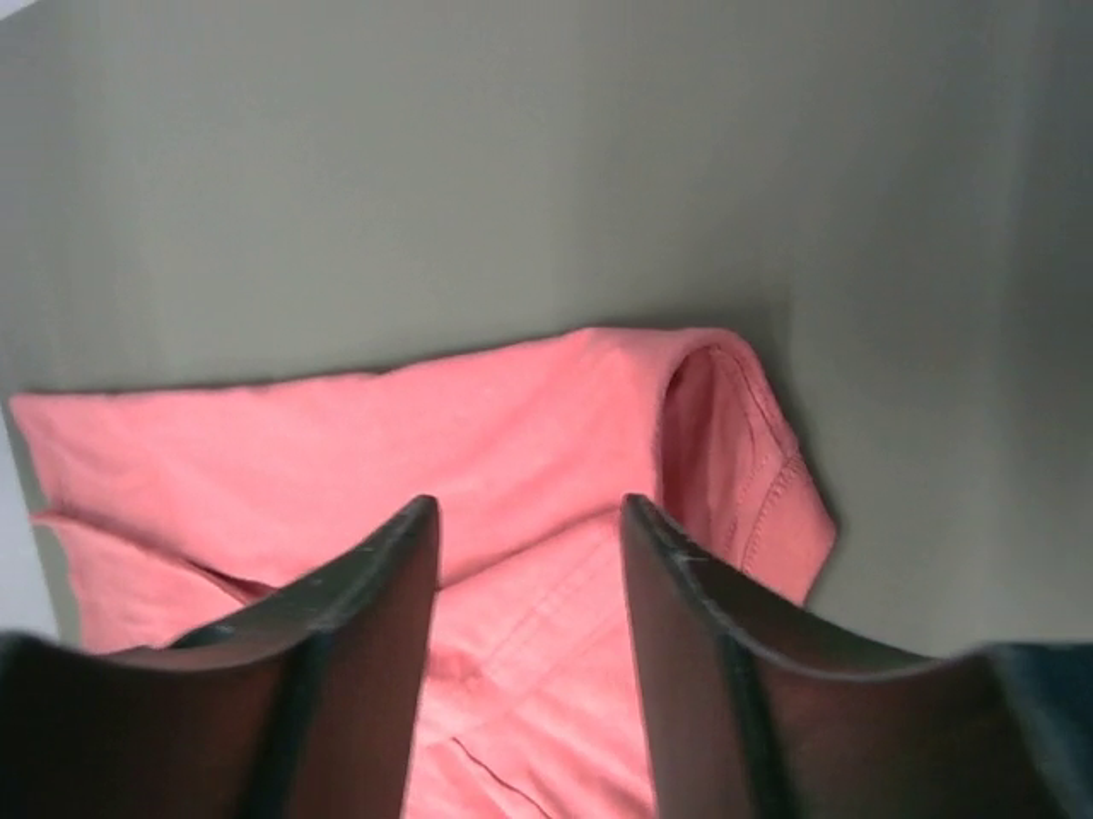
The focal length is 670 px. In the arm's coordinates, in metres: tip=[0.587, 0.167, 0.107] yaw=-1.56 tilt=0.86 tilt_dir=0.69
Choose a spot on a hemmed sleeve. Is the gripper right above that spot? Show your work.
Hemmed sleeve: at (752, 463)
Spot straight below the gripper: (674, 434)
Error right in the image ~ 0.025 m
Error up in the image ~ -0.004 m
Image right, in the arm's axes = (cos(yaw), sin(yaw)) = (cos(-1.56), sin(-1.56)) = (0.011, -1.000)
Image up, in the arm's axes = (-sin(yaw), cos(yaw)) = (1.000, 0.011)
Move = error right * image right + error up * image up = 0.025 * (0.011, -1.000) + (-0.004) * (1.000, 0.011) = (-0.004, -0.025) m
Target = tip + move = (0.587, 0.167) + (-0.004, -0.025) = (0.583, 0.142) m
Length of the move = sqrt((-0.004)**2 + (-0.025)**2) = 0.025 m
Lined up (within 0.02 m)? 0.025 >= 0.02, so no
